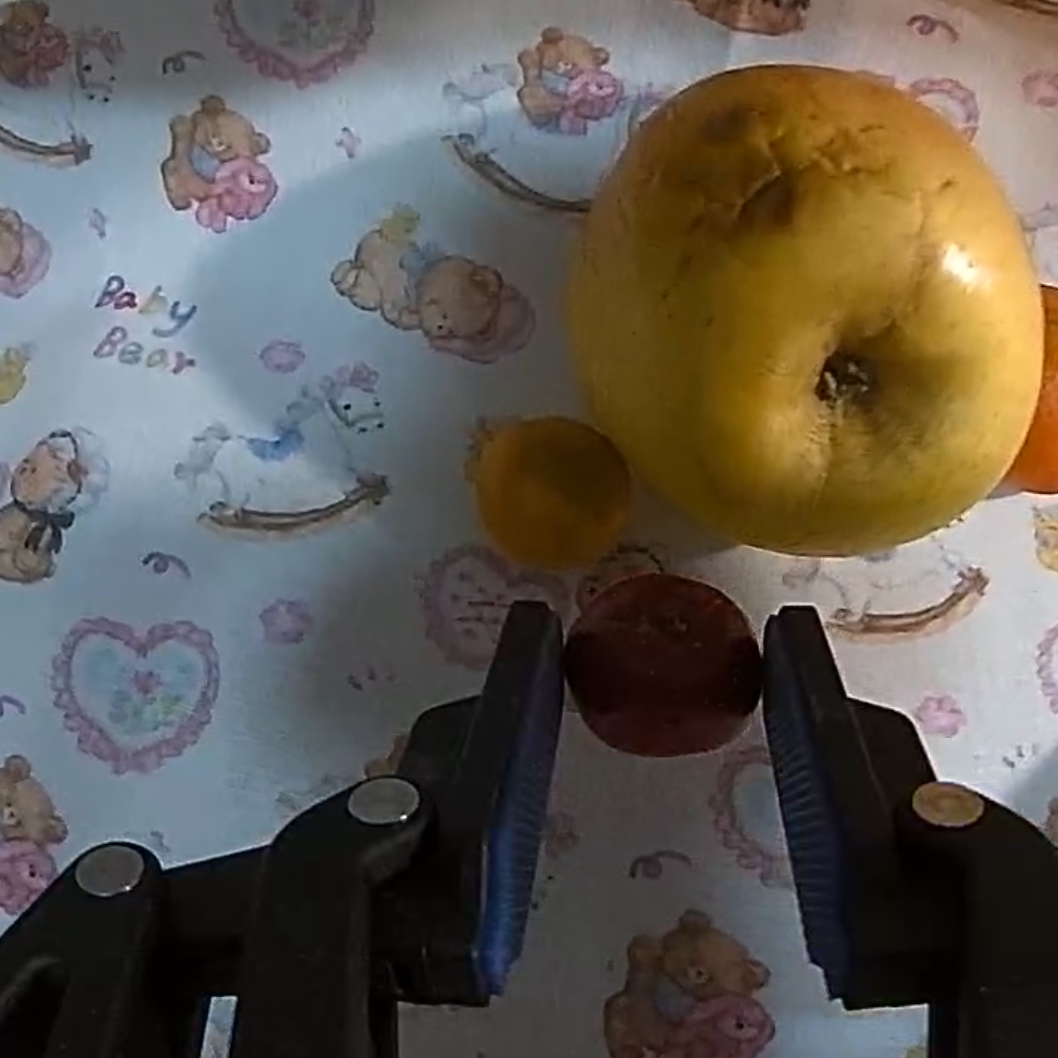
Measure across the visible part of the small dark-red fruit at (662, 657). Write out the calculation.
Physical span ≈ 2.7 cm
Endpoints: (657, 572), (668, 756)
Span in the image = sqrt((668 - 657)^2 + (756 - 572)^2) = 184 px
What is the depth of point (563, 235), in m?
0.208
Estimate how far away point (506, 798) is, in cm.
8.1
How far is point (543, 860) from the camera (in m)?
0.147
